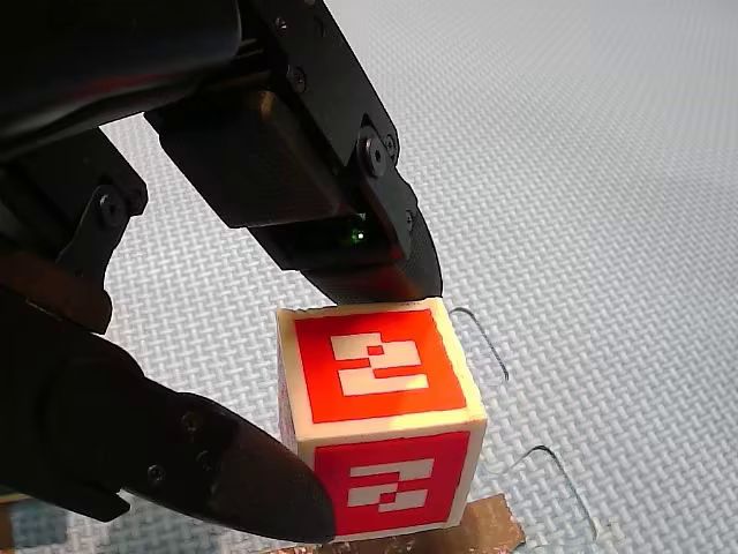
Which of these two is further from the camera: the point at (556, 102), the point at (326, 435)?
The point at (556, 102).
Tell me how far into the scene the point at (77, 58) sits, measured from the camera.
68 mm.
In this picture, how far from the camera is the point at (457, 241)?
261 mm.
